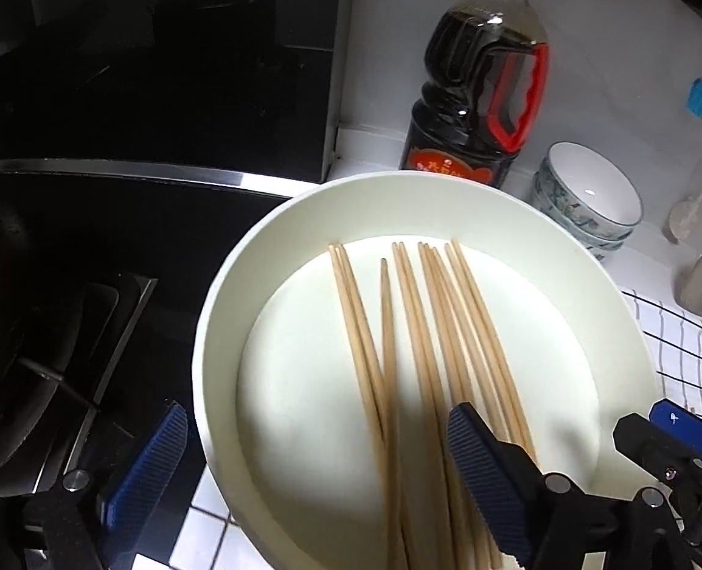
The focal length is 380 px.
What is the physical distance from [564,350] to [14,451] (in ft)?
1.279

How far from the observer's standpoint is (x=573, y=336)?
0.888 ft

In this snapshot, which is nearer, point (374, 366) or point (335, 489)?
point (335, 489)

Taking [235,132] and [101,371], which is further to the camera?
[235,132]

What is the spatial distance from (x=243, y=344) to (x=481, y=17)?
285 mm

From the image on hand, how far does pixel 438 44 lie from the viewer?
233 millimetres

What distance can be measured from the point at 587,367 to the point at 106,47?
0.513 m

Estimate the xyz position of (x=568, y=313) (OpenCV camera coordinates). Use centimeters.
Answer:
(18.3, 2.1, 27.5)

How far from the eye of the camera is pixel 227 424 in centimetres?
18.0

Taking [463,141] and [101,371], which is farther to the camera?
[463,141]

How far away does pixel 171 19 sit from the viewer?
9.07 inches

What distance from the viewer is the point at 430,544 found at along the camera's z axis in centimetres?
16.8

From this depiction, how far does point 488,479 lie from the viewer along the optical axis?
0.079 m

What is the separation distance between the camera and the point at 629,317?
22.0 cm

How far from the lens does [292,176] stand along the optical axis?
1.161 ft

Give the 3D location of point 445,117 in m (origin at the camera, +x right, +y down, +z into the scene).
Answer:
(0.077, -0.133, 0.269)

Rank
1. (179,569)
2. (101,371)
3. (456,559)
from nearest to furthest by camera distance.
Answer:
1. (179,569)
2. (456,559)
3. (101,371)

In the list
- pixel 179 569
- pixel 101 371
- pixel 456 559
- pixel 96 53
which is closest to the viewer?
pixel 179 569

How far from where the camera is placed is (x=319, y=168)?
1.128 feet

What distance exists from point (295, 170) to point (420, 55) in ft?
0.570

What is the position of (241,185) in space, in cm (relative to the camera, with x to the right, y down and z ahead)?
(-10.9, -10.1, 35.7)

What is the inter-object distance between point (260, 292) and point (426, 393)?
12.3 cm

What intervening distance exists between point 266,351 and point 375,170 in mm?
253
